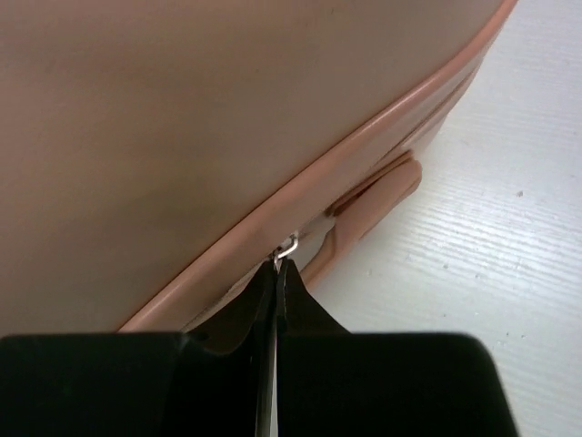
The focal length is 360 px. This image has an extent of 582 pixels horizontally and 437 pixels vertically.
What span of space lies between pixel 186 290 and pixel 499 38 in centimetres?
26.7

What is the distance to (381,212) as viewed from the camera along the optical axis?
0.164 metres

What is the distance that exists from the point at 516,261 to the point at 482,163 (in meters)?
0.064

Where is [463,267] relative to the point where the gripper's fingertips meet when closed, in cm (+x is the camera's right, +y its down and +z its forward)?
(10.8, 0.9, 6.7)

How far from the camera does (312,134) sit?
99 millimetres

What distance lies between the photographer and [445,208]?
227 millimetres

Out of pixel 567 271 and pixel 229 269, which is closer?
pixel 229 269

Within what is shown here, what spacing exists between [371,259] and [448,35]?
14.8 cm

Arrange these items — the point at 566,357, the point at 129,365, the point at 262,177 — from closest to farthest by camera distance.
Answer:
the point at 129,365, the point at 262,177, the point at 566,357

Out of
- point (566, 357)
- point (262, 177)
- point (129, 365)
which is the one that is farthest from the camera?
point (566, 357)

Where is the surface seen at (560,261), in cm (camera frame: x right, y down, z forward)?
(15.5, 2.3, 20.5)

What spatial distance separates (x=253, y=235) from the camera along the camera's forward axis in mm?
108

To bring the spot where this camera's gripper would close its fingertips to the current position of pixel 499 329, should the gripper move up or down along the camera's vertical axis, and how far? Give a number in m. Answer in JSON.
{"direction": "down", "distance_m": 0.043}

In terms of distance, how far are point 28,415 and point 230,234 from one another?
7.8 cm

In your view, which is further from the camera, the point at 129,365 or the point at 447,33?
the point at 447,33

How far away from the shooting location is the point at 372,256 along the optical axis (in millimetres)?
229

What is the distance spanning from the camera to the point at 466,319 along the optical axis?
0.209 meters

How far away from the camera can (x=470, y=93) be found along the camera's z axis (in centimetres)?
24.2

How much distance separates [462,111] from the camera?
0.240 metres

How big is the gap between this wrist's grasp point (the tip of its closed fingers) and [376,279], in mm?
97

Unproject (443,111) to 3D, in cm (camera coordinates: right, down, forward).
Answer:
(5.9, -4.3, 14.1)

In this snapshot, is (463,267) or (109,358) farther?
(463,267)

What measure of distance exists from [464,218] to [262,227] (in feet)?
0.536

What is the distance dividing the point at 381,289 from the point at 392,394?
201mm

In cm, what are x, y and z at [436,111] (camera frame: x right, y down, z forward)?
(5.3, -4.1, 13.3)

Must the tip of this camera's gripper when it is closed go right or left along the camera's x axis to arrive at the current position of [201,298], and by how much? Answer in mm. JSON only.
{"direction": "left", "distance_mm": 24}

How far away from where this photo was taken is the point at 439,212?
227 mm
